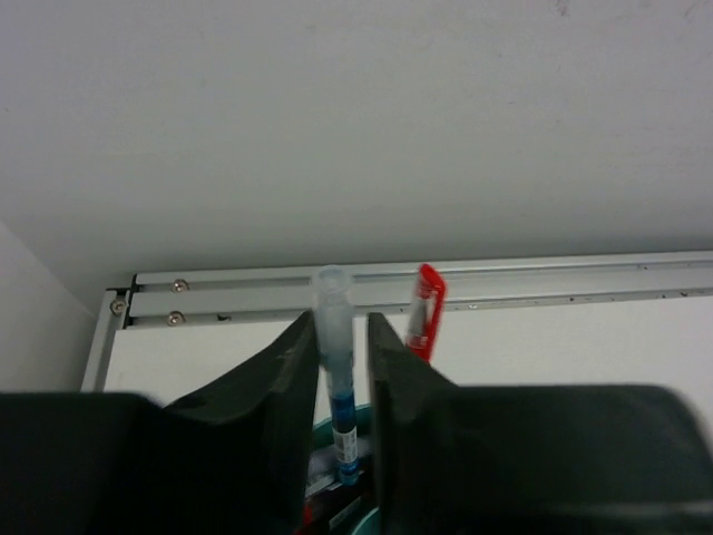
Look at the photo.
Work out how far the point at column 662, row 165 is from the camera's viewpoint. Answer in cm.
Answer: The point at column 662, row 165 sits about 34.3 centimetres away.
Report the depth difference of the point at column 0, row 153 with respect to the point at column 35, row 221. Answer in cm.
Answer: Just about -5.2 centimetres.
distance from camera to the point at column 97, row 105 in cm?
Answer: Approximately 25.7 centimetres.
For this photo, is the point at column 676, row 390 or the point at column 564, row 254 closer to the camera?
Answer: the point at column 676, row 390
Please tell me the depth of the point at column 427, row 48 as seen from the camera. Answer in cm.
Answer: The camera is 24.7 centimetres from the point at column 427, row 48.
